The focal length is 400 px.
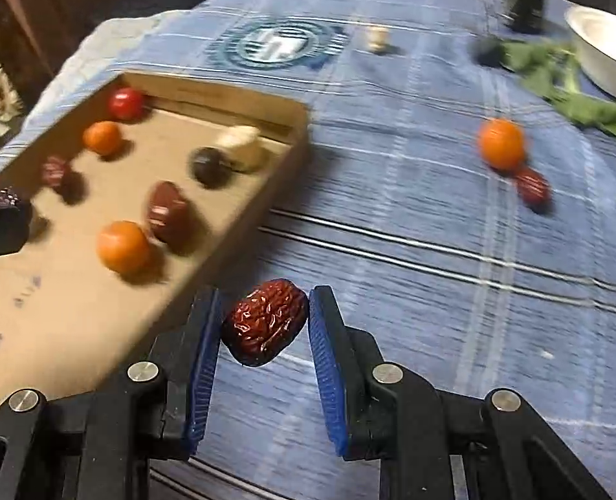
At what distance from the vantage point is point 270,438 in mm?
170

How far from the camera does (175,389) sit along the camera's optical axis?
7.9 cm

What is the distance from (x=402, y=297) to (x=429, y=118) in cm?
15.5

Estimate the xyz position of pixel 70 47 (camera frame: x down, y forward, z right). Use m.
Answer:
(-0.575, 0.894, -0.683)

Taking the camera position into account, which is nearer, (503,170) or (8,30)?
(503,170)

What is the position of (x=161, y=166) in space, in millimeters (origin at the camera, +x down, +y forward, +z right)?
(-61, 277, -109)

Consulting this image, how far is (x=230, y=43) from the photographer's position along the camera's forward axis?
391 millimetres

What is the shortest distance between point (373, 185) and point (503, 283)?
10.4 cm

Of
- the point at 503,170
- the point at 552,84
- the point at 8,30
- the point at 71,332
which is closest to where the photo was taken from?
the point at 71,332

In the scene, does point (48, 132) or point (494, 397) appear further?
point (48, 132)

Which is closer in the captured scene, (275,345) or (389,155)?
(275,345)

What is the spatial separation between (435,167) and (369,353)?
0.636 ft

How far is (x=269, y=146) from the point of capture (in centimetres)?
28.2

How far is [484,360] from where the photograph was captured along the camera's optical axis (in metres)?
0.183

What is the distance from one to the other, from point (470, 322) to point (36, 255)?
0.910 ft

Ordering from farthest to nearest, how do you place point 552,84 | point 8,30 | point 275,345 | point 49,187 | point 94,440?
point 8,30 → point 552,84 → point 49,187 → point 275,345 → point 94,440

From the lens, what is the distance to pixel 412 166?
0.260m

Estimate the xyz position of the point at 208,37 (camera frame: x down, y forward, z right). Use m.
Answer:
(-0.246, 0.405, -0.113)

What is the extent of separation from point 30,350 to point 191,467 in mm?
121

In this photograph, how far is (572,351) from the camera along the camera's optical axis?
6.95 inches

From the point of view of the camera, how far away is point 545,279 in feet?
0.668

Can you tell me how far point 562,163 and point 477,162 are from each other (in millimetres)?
73

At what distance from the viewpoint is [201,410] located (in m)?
0.082
